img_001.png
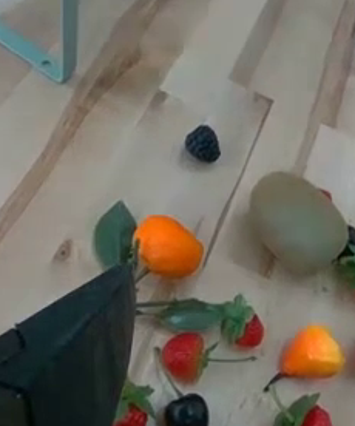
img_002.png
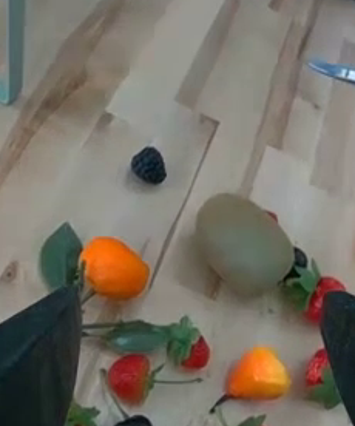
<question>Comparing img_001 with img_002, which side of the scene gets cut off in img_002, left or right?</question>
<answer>left</answer>
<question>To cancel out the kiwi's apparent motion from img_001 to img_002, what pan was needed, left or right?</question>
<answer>left</answer>
